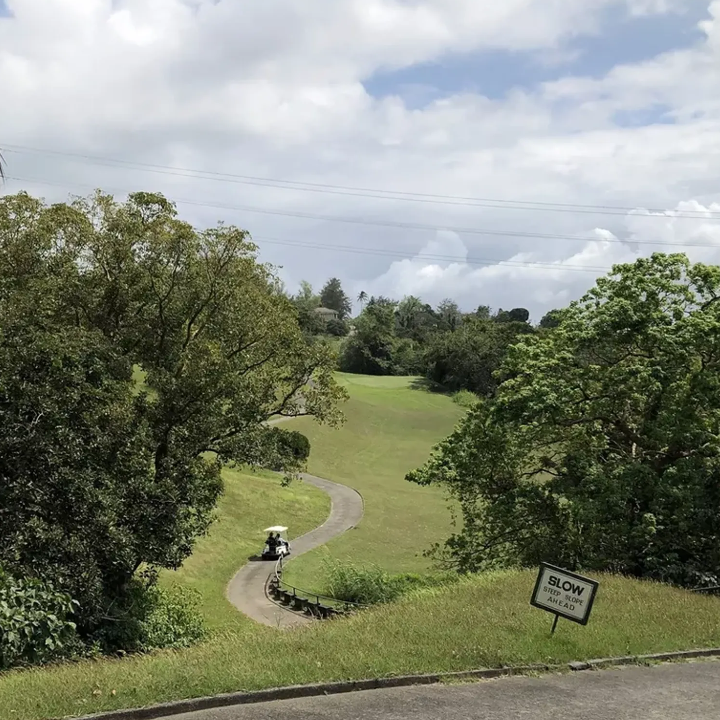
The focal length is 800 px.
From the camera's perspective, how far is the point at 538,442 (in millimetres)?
24188

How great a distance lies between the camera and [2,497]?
17.2 meters

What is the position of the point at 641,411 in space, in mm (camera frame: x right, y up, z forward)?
(8436, -1528, 23654)

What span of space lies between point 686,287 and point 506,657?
1552cm

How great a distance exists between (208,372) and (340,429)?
53419mm

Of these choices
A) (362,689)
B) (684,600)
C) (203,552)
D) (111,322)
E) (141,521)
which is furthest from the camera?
(203,552)

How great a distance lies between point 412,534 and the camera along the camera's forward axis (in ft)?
158

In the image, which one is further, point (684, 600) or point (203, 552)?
point (203, 552)

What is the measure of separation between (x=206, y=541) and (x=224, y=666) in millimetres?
31618

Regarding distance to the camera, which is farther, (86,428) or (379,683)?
(86,428)

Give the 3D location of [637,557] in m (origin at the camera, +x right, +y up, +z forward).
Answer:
(7.59, -5.39, 21.70)

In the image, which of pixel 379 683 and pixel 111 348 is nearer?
pixel 379 683

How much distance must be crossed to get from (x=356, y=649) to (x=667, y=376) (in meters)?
14.5

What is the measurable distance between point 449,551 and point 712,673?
13920 mm

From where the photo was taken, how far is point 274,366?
83.7ft

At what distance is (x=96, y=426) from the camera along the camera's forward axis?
61.6 ft

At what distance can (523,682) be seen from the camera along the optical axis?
10.6 metres

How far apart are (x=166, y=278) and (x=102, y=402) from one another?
215 inches

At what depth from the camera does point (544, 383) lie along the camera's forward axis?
23.1 meters

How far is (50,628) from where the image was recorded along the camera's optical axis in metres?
12.8

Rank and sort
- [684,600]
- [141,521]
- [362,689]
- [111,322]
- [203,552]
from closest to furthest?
[362,689]
[684,600]
[141,521]
[111,322]
[203,552]

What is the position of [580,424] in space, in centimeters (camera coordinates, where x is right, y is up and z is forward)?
(665, -193, 2387)

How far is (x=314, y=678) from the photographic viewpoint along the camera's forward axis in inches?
375
